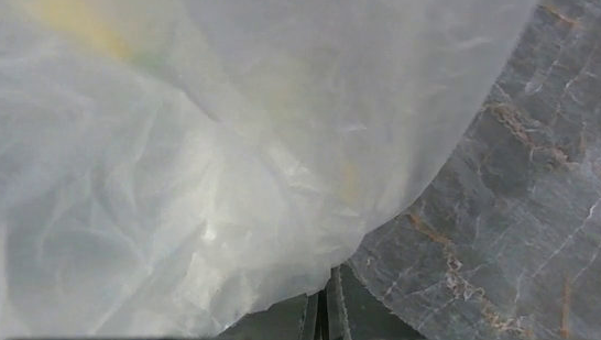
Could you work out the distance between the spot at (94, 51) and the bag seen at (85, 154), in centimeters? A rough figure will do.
4 cm
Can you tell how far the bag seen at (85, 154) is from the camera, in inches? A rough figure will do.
7 in
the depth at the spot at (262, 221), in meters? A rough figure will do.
0.17 m
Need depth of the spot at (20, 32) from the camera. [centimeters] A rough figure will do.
19 cm
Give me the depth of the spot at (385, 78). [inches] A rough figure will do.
7 in
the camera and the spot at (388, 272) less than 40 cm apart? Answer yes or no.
Yes
